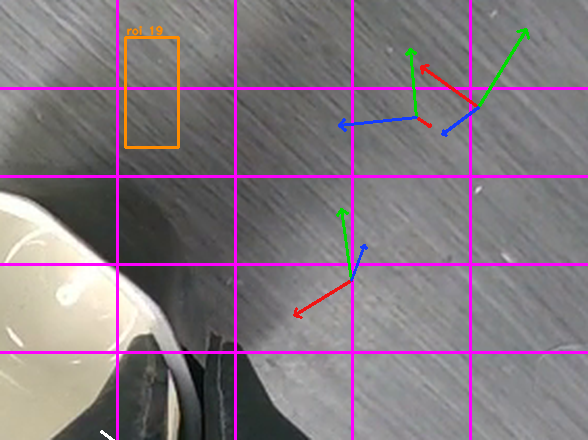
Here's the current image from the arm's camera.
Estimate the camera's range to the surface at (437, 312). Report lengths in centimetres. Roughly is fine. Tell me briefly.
Close to 24 centimeters.

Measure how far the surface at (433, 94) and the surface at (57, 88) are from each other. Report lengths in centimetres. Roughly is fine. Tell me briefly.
About 10 centimeters, straight-line.

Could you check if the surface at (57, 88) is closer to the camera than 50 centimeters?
yes

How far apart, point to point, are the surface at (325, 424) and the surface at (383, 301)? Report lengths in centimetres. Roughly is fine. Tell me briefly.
The distance is about 4 centimeters.

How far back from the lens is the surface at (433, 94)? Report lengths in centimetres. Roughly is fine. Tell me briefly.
Depth: 22 centimeters.

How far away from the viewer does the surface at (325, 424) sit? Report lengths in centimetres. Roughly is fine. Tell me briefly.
It's roughly 25 centimeters from the lens.

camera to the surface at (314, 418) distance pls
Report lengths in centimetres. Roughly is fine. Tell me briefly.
Depth: 25 centimeters.

